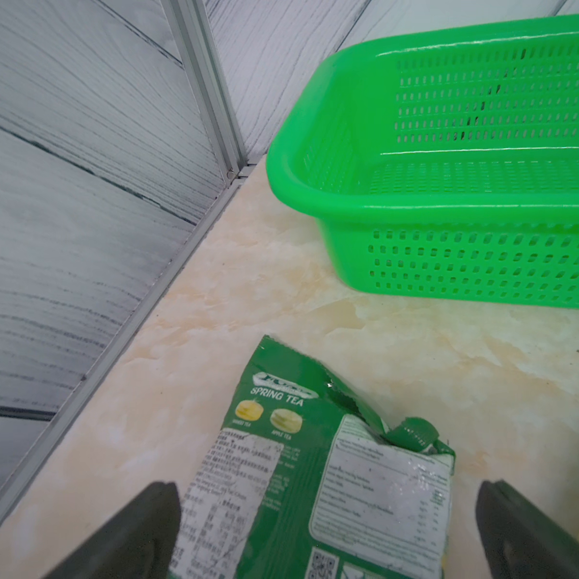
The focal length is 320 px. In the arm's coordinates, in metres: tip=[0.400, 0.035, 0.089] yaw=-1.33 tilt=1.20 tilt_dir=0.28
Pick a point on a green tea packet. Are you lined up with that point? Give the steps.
Green tea packet: at (295, 451)
Spot straight below the gripper: (324, 518)
Error right in the image ≈ -0.013 m
Error up in the image ≈ 0.026 m
Image right, in the arm's axes = (cos(yaw), sin(yaw)) = (cos(-1.33), sin(-1.33)) = (0.238, -0.971)
Image up, in the arm's axes = (-sin(yaw), cos(yaw)) = (0.971, 0.238)
Move = error right * image right + error up * image up = -0.013 * (0.238, -0.971) + 0.026 * (0.971, 0.238) = (0.022, 0.019) m
Target = tip + move = (0.400, 0.035) + (0.022, 0.019) = (0.422, 0.054) m
Distance to move = sqrt(0.022^2 + 0.019^2) = 0.029 m
Lined up (within 0.02 m)? 0.029 >= 0.02, so no
